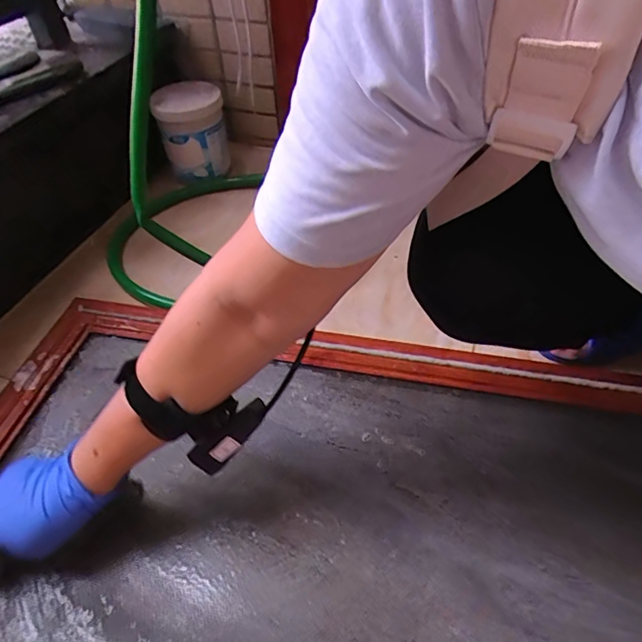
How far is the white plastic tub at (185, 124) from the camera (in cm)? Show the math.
Endpoints: (189, 81), (189, 180)
Real size ≈ 17.4 cm
Size in pixels = 180 - 81 = 99 px
Focal length ≈ 480 px
Distance from the camera = focal length · real size / size in pixels = 480 · 17.4 / 99 = 84.4 cm
